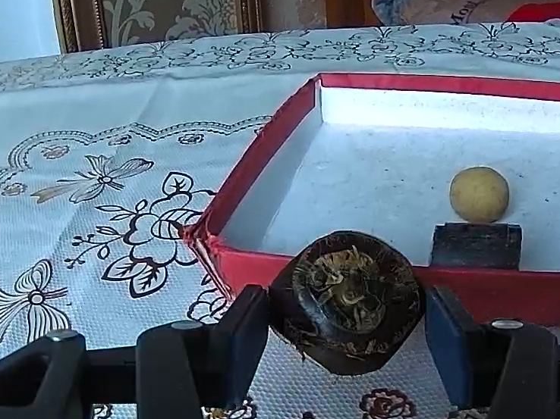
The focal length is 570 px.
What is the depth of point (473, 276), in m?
0.192
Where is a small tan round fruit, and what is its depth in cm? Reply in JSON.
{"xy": [476, 189], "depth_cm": 26.3}
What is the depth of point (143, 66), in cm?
53.5
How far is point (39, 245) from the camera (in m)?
0.262
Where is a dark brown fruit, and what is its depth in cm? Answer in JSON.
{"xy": [350, 295], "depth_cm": 14.6}
